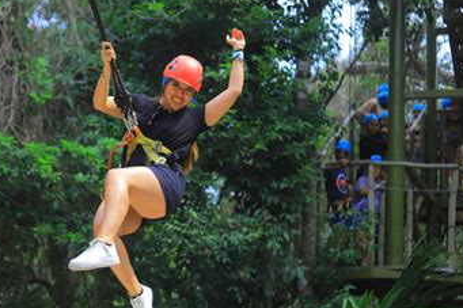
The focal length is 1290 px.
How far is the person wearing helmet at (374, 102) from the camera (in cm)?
1135.9
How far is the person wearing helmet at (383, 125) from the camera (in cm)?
1103.9
